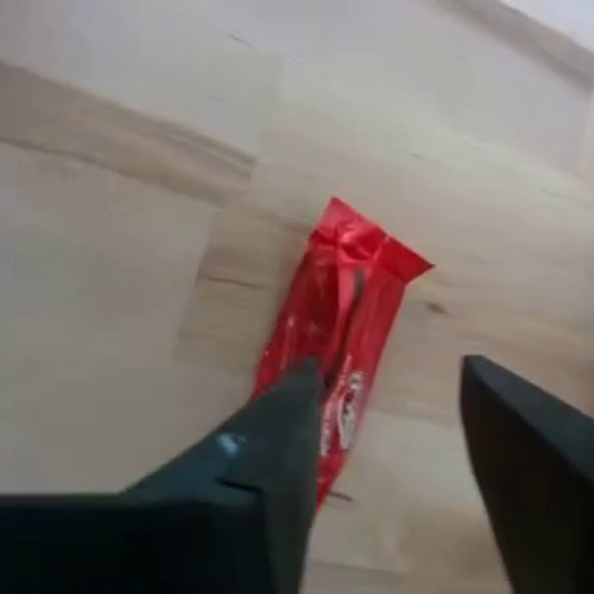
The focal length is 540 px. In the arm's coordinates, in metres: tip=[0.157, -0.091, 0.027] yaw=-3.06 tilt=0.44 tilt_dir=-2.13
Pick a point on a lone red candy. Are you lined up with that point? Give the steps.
Lone red candy: at (330, 337)
Where the gripper would land: (359, 363)
Error right in the image ~ -0.008 m
Error up in the image ~ 0.007 m
Image right, in the arm's axes = (cos(yaw), sin(yaw)) = (cos(-3.06), sin(-3.06)) = (-0.997, -0.082)
Image up, in the arm's axes = (-sin(yaw), cos(yaw)) = (0.082, -0.997)
Move = error right * image right + error up * image up = -0.008 * (-0.997, -0.082) + 0.007 * (0.082, -0.997) = (0.009, -0.006) m
New position = tip + move = (0.157, -0.091) + (0.009, -0.006) = (0.166, -0.097) m
Distance to move = sqrt(0.009**2 + (-0.006)**2) = 0.011 m
Lined up (within 0.02 m)? 0.011 < 0.02, so yes
